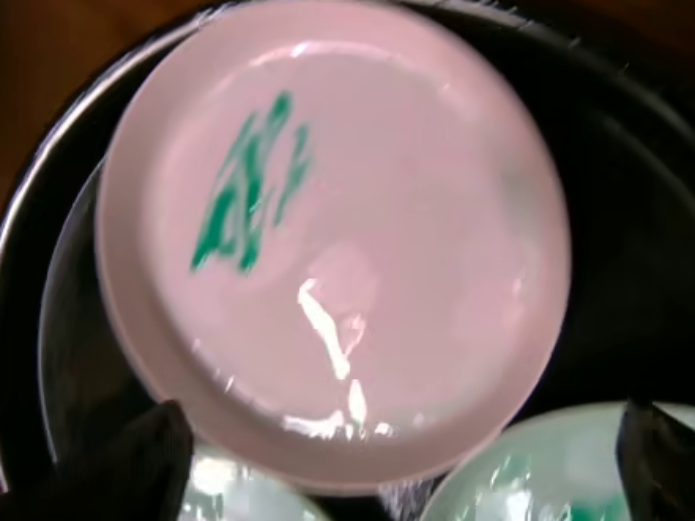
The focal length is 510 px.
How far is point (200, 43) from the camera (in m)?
0.171
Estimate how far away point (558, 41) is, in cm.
16.2
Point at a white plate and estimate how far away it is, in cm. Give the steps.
Position in the image: (331, 222)
Opposite edges: (117, 130), (552, 347)
Span in the image = √((552 - 117)² + (347 - 130)²) = 486 px
Physical span ≈ 17.6 cm
Distance = focal length · physical span / span in the image = 510 · 17.6 / 486 = 18.5 cm
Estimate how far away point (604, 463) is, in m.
0.176
